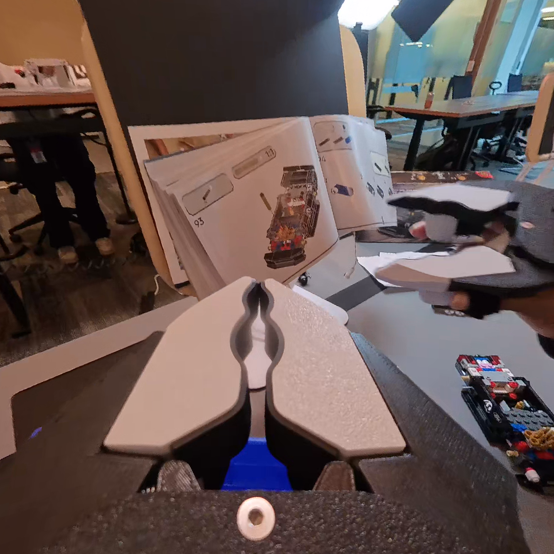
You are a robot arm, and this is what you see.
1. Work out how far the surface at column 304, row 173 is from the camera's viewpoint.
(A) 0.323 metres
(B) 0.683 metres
(A) 0.323 metres
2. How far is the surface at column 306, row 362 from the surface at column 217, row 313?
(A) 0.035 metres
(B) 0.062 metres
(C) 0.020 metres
(A) 0.035 metres
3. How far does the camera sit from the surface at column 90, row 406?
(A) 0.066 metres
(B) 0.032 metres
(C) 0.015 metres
(A) 0.066 metres
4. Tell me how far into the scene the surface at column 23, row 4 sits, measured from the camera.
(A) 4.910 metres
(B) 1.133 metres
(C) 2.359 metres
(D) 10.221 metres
(B) 1.133 metres
